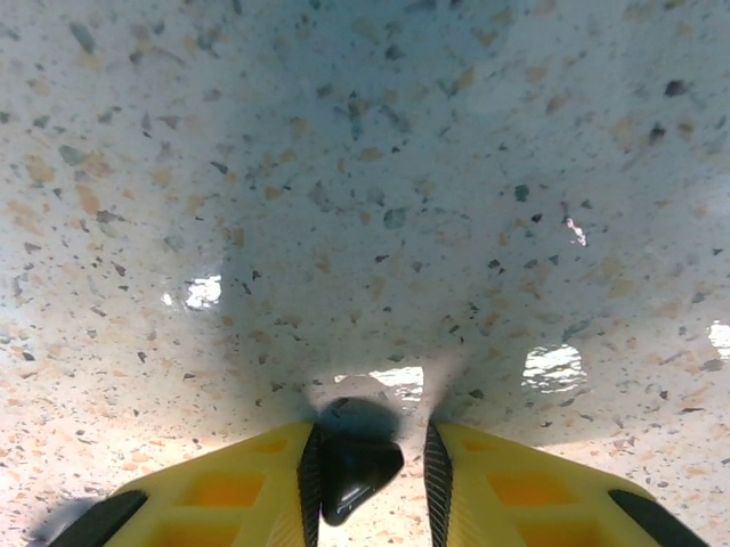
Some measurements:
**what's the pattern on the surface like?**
speckled with grey, tan and dark flecks

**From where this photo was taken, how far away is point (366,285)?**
The camera is 0.071m from point (366,285).

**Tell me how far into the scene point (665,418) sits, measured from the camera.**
Roughly 0.085m.

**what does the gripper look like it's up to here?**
it seems to be picking up or setting down a small shiny black object.

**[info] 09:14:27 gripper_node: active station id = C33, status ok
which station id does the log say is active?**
the active station id is C33.

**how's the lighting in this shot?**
it's uneven, with bright glare spots on the shiny surface and a shadow across the middle.

